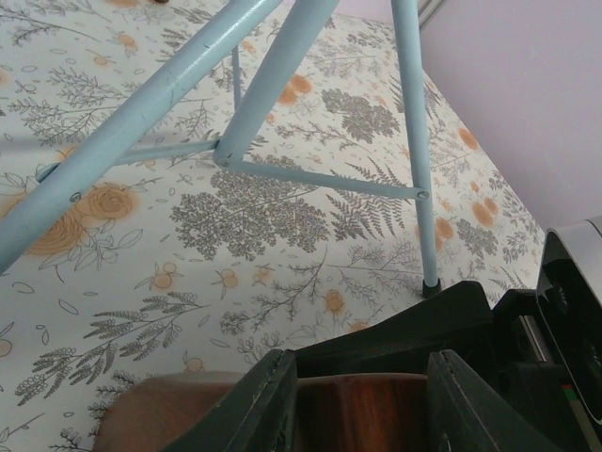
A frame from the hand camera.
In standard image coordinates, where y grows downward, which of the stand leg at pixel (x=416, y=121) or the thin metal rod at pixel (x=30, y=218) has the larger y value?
the thin metal rod

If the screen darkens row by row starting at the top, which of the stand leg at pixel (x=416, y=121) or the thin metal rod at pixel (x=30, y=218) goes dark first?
the stand leg

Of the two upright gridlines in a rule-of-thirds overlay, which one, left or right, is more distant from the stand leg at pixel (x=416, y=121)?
left

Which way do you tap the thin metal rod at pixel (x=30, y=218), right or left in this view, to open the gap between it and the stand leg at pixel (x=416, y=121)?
left

